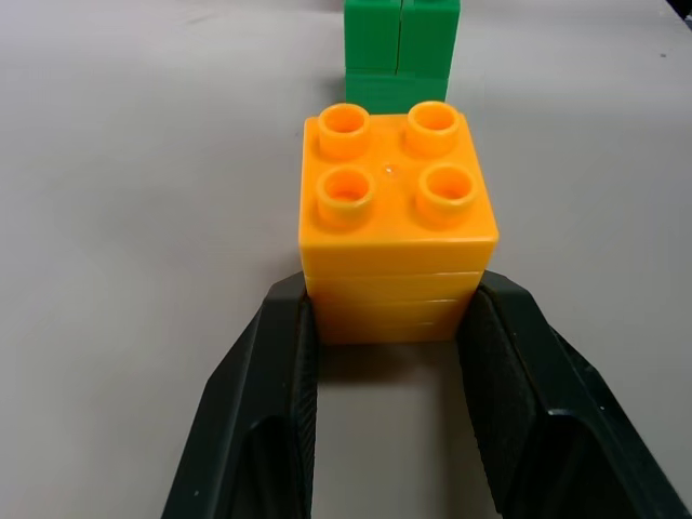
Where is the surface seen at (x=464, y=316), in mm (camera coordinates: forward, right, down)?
(92, 25, 12)

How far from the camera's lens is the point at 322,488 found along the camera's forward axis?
0.076 metres

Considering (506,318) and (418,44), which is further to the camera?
(418,44)

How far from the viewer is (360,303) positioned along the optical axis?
8.6 cm

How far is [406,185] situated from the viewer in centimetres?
7.7

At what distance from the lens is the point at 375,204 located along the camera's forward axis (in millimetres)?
75

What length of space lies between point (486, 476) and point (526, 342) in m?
0.027

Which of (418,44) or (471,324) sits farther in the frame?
(418,44)

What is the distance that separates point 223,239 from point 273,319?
0.137 feet

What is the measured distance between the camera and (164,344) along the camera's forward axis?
9.3cm

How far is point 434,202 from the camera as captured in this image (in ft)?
0.228

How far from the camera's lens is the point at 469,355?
0.090 metres

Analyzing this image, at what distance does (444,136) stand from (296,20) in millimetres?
137

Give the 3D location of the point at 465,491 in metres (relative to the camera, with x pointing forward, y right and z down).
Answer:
(0.075, 0.021, 0.041)

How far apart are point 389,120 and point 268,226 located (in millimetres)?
43

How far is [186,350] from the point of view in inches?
3.58

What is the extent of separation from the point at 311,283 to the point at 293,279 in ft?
0.046

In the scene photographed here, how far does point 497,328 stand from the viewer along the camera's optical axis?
0.074m

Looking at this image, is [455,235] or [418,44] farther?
[418,44]

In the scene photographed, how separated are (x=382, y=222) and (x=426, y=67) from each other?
8.1 cm

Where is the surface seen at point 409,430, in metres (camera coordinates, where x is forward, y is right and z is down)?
(0.082, 0.012, 0.033)
